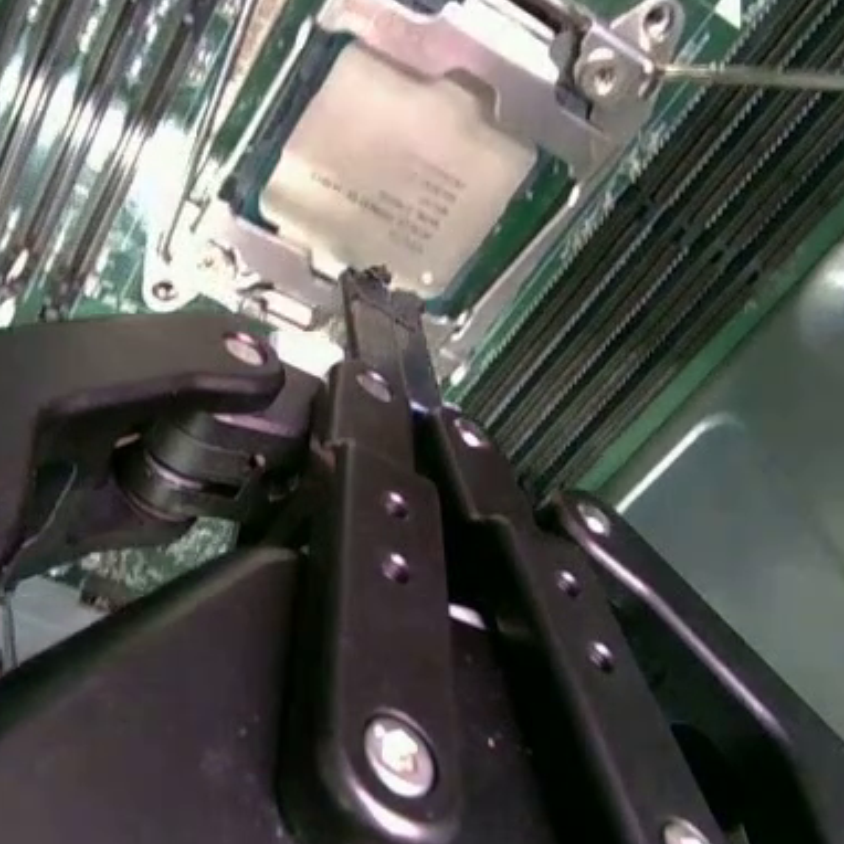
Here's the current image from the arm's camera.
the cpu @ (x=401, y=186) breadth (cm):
4.3
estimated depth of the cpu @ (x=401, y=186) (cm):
16.8
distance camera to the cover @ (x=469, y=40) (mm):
146
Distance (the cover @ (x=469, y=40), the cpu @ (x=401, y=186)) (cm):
3.1
